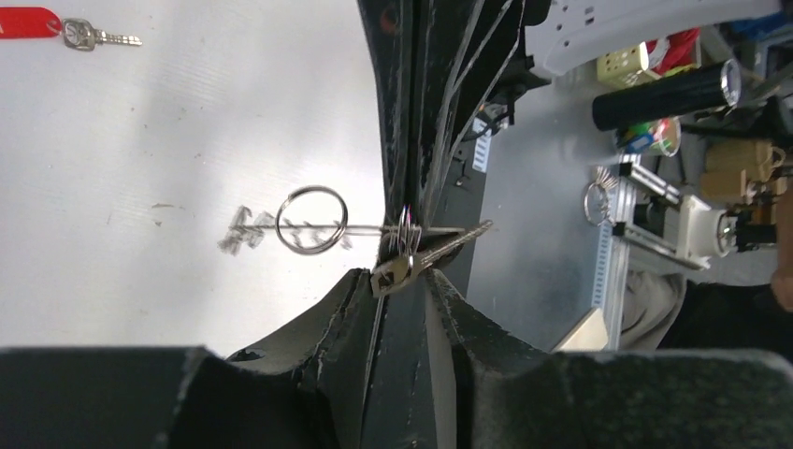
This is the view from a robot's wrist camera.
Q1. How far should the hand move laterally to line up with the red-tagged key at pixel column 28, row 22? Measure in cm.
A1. left by 28.7 centimeters

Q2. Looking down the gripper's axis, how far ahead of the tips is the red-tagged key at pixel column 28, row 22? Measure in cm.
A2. 23.6 centimeters

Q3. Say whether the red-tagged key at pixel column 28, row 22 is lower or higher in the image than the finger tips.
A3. higher

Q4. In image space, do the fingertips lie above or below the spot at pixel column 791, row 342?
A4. above

